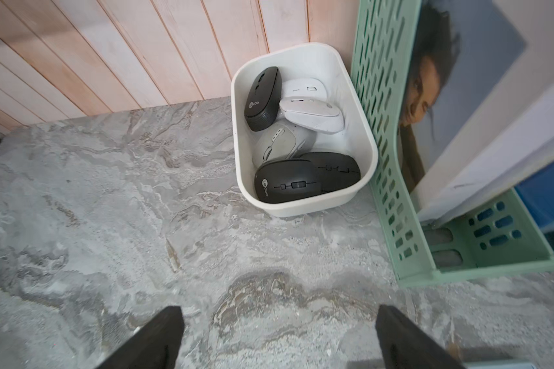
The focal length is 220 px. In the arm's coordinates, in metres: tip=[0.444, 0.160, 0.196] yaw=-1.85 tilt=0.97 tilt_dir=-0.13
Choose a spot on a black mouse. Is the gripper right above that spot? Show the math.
Black mouse: at (338, 168)
Where the gripper would land: (314, 319)
Error right in the picture ≈ 0.043 m
Error up in the picture ≈ 0.163 m
Picture right, in the arm's axes = (cos(yaw), sin(yaw)) = (cos(-1.85), sin(-1.85)) = (-0.276, -0.961)
Picture up, in the arm's axes = (-sin(yaw), cos(yaw)) = (0.961, -0.276)
Move = error right * picture right + error up * picture up = 0.043 * (-0.276, -0.961) + 0.163 * (0.961, -0.276) = (0.145, -0.086) m
New position = tip + move = (0.444, 0.160) + (0.145, -0.086) = (0.589, 0.074) m
Length of the move = sqrt(0.145^2 + (-0.086)^2) = 0.169 m
Lined up (within 0.02 m)? 0.169 >= 0.02, so no
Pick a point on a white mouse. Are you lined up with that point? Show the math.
White mouse: at (310, 113)
Where the gripper would land: (314, 319)
Error right in the picture ≈ 0.012 m
Error up in the picture ≈ 0.232 m
Picture right, in the arm's axes = (cos(yaw), sin(yaw)) = (cos(-1.85), sin(-1.85)) = (-0.276, -0.961)
Picture up, in the arm's axes = (-sin(yaw), cos(yaw)) = (0.961, -0.276)
Move = error right * picture right + error up * picture up = 0.012 * (-0.276, -0.961) + 0.232 * (0.961, -0.276) = (0.220, -0.076) m
New position = tip + move = (0.444, 0.160) + (0.220, -0.076) = (0.664, 0.084) m
Length of the move = sqrt(0.220^2 + (-0.076)^2) = 0.233 m
Lined up (within 0.02 m)? 0.233 >= 0.02, so no
